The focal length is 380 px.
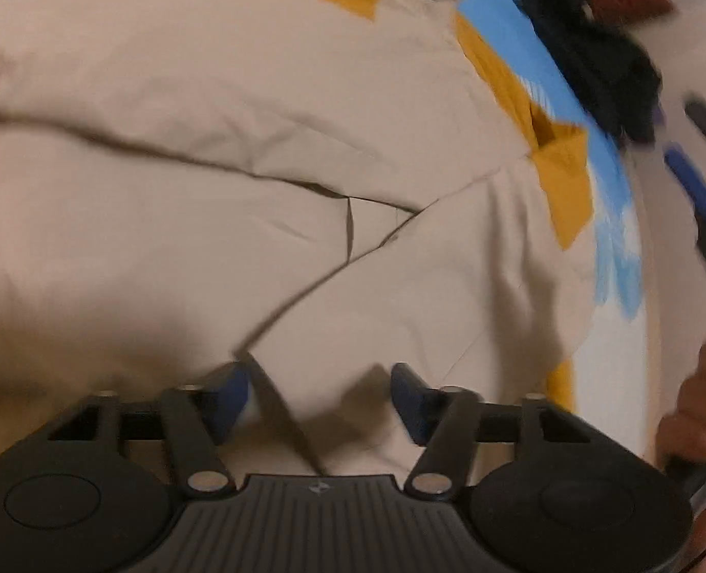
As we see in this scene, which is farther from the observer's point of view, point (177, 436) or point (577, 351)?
point (577, 351)

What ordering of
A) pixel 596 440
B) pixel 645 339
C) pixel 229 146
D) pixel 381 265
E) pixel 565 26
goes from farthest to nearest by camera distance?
1. pixel 645 339
2. pixel 565 26
3. pixel 381 265
4. pixel 229 146
5. pixel 596 440

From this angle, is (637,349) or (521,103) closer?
(521,103)

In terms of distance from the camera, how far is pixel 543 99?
0.557m

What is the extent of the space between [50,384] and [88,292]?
45 mm

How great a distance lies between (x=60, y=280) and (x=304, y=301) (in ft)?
0.378

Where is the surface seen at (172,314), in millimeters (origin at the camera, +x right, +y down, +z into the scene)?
(-82, 13, 160)

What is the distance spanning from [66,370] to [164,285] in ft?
0.201

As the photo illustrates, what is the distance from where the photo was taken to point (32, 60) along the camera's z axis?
104mm

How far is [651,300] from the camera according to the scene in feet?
2.649

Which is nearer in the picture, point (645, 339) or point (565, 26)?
point (565, 26)

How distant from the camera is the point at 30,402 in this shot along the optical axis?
0.111 metres

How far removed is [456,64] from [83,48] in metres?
0.338

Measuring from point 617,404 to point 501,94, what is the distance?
2.032 ft

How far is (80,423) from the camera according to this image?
7.2 centimetres

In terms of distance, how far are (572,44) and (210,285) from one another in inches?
39.93

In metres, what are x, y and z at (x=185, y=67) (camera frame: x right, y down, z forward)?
(-0.084, -0.113, 0.159)

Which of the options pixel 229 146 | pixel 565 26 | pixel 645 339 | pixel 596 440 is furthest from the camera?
pixel 645 339

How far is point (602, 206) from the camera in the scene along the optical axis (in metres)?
0.669

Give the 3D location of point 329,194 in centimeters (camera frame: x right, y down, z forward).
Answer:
(-1.4, -5.6, 22.8)

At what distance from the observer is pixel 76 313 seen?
0.132 meters

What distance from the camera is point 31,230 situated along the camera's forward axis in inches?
4.86

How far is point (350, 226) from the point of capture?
22.9 cm
